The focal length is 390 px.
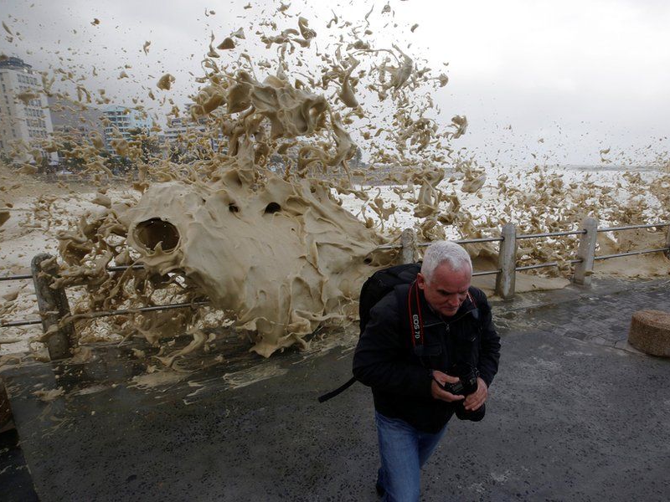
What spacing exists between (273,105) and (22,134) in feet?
12.4

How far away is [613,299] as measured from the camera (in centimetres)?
655

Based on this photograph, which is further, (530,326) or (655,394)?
(530,326)

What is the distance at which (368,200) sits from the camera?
20.3ft

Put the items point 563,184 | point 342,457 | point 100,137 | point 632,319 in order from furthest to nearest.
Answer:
1. point 563,184
2. point 100,137
3. point 632,319
4. point 342,457

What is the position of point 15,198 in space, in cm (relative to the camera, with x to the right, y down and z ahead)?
(-420, -69, 537)

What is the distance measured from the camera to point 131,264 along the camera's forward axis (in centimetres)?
478

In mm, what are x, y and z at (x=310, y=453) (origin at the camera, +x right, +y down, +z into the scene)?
(-188, 1595, 3065)

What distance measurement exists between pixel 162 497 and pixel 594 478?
3.04m

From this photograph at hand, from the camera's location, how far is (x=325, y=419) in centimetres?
350

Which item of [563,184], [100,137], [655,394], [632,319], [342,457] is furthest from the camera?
[563,184]

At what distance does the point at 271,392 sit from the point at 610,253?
885 cm

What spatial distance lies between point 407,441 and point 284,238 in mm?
3404

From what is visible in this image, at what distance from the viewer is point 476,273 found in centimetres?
621

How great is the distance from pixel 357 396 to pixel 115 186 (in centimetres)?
448

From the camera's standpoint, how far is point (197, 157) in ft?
21.0

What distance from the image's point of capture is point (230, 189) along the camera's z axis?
5.13 m

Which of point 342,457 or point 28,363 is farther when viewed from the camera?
point 28,363

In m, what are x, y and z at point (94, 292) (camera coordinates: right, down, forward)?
(-2.90, 0.50, 4.88)

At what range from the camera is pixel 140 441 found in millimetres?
3289

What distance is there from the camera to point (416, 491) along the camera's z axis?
82.9 inches

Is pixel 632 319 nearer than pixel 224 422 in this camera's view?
No

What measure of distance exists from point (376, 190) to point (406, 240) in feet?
3.94
